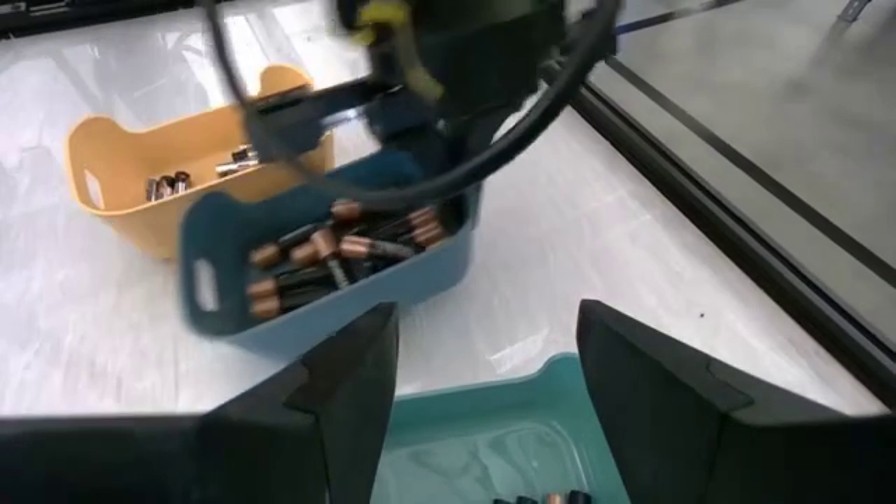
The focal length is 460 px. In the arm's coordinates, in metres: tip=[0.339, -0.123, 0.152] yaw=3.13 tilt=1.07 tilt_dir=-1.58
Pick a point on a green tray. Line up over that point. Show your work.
Green tray: at (501, 440)
Where the gripper would land: (467, 493)
Offset right in the image ≈ 0.019 m
Offset up in the image ≈ 0.025 m
Image right, in the arm's axes = (cos(yaw), sin(yaw)) = (cos(3.13), sin(3.13)) = (-1.000, 0.012)
Image up, in the arm's axes = (-sin(yaw), cos(yaw)) = (-0.012, -1.000)
Move = offset right * image right + offset up * image up = 0.019 * (-1.000, 0.012) + 0.025 * (-0.012, -1.000) = (-0.019, -0.025) m
Goal = tip + move = (0.339, -0.123) + (-0.019, -0.025) = (0.320, -0.148) m
Distance to move = sqrt((-0.019)^2 + (-0.025)^2) = 0.031 m
Lined up already (within 0.02 m)? 0.031 >= 0.02, so no
